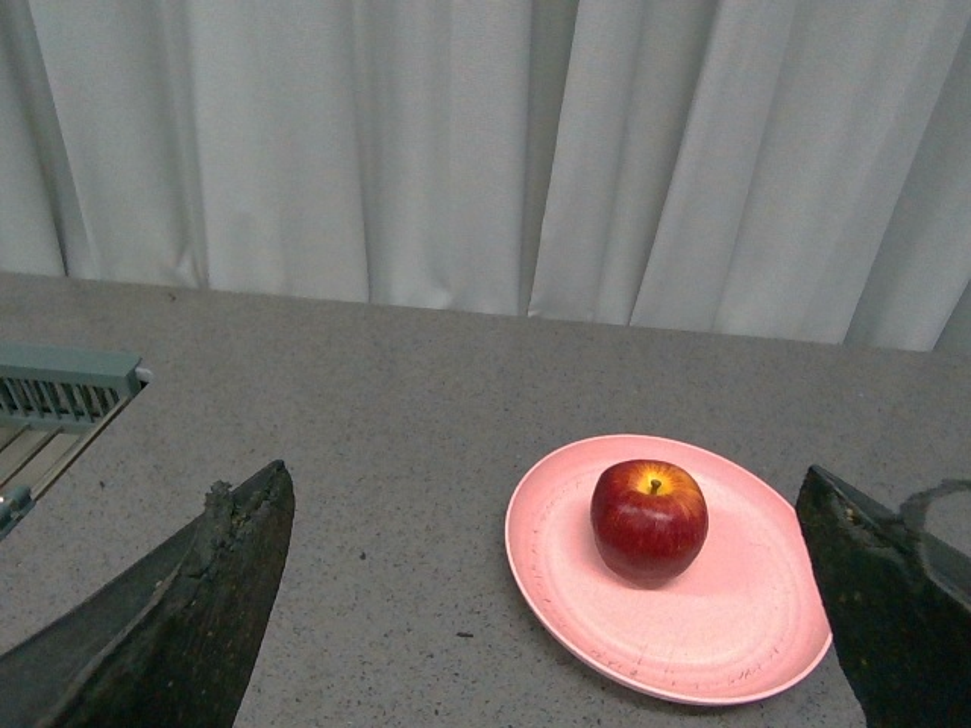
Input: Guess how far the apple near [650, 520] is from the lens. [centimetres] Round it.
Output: 38
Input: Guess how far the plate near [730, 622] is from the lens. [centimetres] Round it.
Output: 40
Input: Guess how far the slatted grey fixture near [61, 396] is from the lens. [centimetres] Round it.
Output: 62
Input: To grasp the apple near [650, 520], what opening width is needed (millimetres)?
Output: 75
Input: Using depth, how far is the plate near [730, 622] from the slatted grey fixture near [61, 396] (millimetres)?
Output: 657
